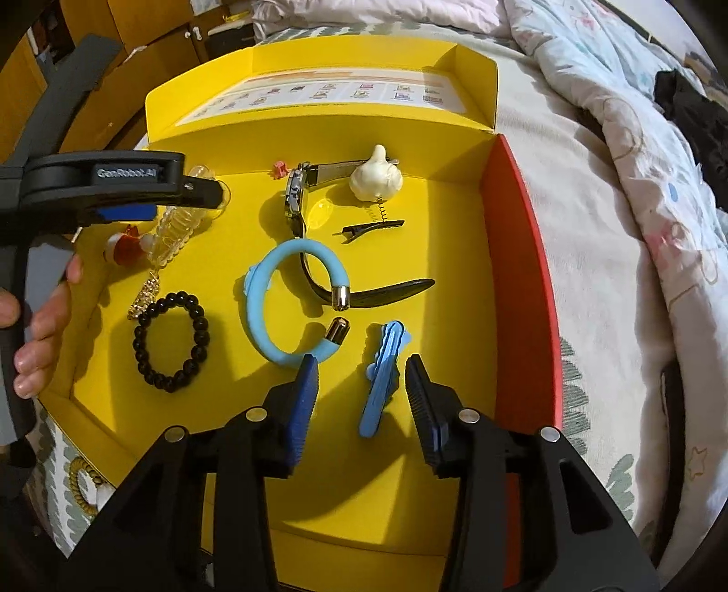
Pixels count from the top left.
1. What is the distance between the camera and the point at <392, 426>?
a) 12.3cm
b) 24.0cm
a
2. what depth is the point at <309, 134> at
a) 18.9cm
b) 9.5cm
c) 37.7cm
a
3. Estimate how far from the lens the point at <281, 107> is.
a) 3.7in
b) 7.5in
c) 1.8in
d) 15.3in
b
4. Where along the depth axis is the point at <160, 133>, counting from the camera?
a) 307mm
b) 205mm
b
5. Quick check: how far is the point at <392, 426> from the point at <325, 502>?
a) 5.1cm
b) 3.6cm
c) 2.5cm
a
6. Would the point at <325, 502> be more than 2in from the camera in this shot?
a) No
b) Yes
b
